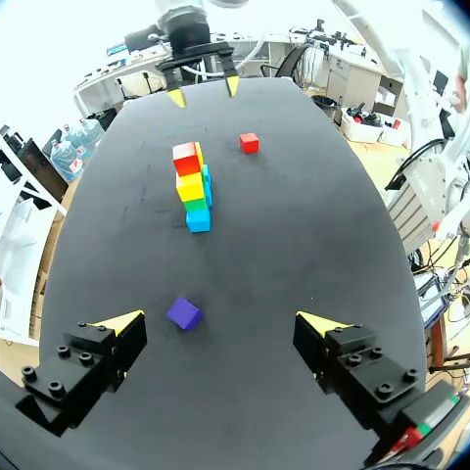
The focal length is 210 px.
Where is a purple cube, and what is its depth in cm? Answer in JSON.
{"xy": [184, 313], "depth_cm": 23.5}
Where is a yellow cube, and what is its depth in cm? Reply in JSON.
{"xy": [188, 185], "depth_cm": 25.1}
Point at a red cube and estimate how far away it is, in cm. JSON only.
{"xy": [186, 162], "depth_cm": 23.8}
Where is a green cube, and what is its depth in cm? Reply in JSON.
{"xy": [197, 205], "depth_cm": 28.5}
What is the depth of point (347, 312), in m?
0.230
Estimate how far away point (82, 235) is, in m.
0.352
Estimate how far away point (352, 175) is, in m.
0.339
